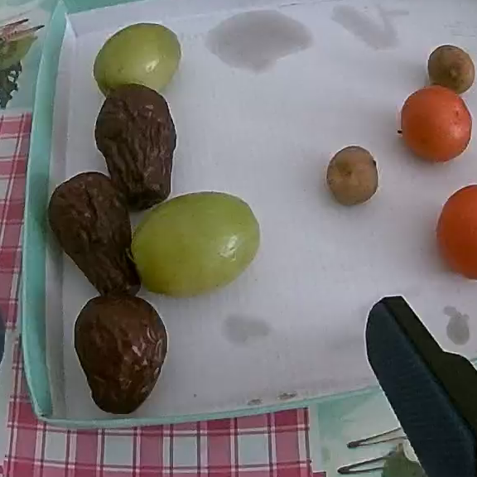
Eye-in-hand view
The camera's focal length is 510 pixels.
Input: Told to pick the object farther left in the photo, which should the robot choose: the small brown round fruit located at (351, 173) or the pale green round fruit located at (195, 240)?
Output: The pale green round fruit.
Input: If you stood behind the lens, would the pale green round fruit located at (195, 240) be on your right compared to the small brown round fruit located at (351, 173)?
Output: No.
